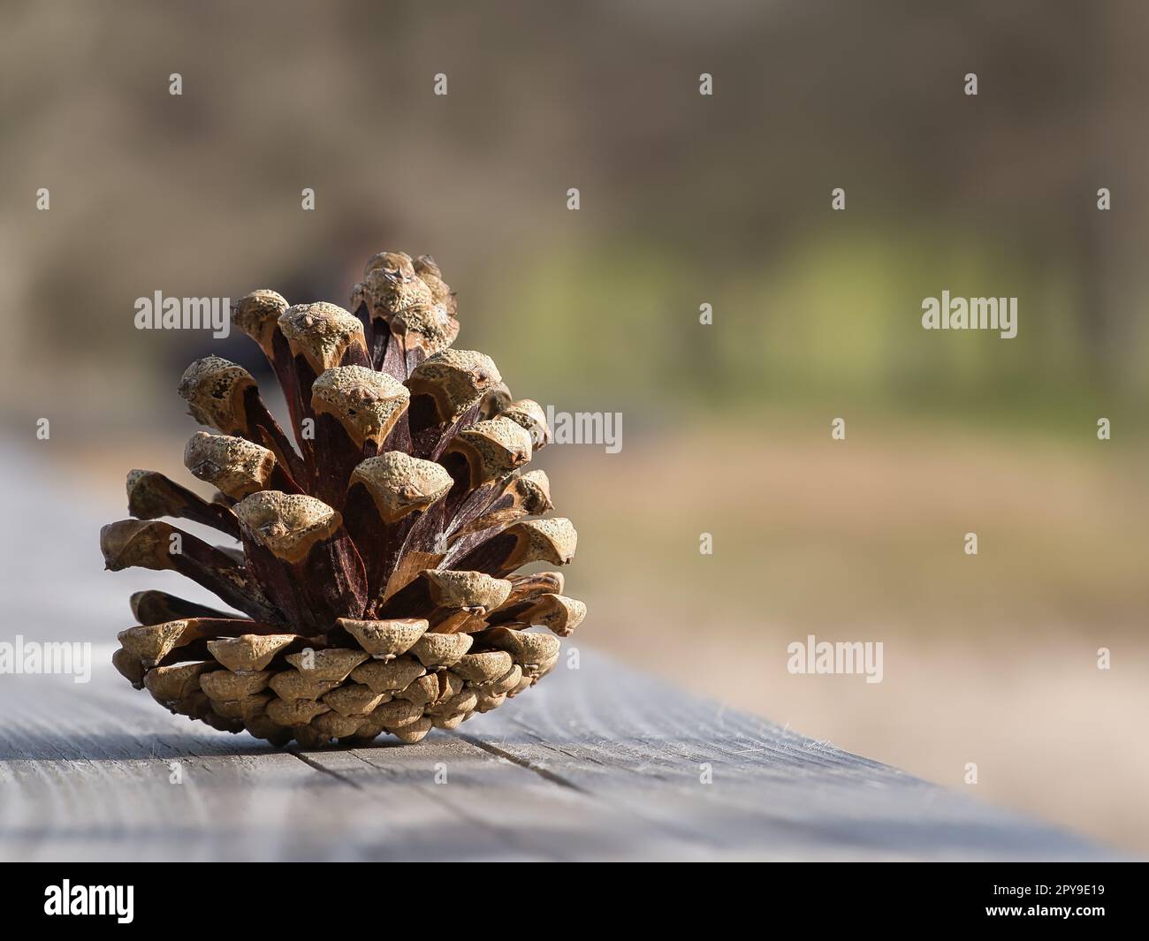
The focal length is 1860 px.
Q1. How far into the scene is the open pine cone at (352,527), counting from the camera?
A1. About 8.6 inches

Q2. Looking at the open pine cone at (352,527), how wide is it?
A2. About 2.2 inches

